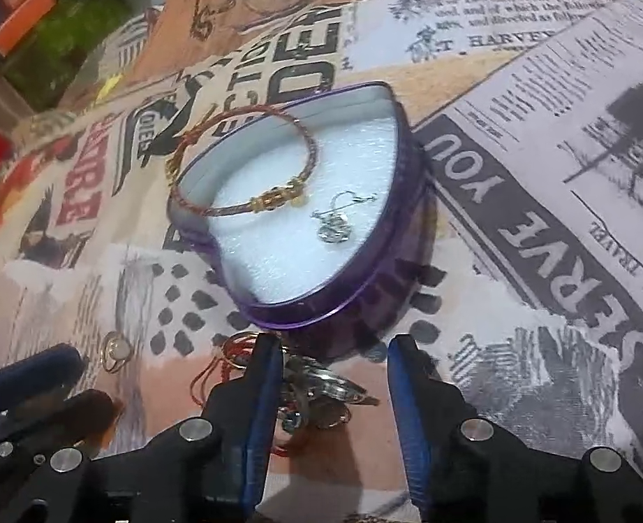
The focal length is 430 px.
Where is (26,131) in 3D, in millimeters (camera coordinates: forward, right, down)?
(886, -765, -326)

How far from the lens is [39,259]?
25.6 cm

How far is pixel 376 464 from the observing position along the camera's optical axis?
0.368 ft

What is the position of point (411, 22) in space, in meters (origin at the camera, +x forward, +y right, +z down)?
(0.215, 0.051, -0.135)

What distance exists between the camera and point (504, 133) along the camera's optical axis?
160 millimetres

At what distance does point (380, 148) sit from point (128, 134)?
0.240 m

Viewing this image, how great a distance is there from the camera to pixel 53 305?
23.2cm

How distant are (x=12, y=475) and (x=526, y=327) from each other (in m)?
0.171

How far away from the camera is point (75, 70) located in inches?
49.49

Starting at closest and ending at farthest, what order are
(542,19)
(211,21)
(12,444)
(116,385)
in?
(12,444) < (116,385) < (542,19) < (211,21)

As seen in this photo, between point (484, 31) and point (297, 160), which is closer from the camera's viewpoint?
point (297, 160)

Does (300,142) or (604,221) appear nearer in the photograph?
(604,221)

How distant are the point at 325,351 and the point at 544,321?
0.228 ft

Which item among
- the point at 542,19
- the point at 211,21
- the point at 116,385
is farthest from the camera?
the point at 211,21

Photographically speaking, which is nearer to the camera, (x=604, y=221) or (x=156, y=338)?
(x=604, y=221)

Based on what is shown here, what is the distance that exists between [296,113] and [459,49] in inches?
3.78

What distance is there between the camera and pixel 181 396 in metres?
0.145

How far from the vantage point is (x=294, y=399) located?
130 millimetres

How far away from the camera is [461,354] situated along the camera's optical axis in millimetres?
122

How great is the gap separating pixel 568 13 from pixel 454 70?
0.084 metres

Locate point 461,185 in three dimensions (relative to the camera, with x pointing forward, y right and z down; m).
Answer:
(0.155, 0.053, -0.028)

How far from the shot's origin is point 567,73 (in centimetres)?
16.4

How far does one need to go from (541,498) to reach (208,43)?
55.0cm
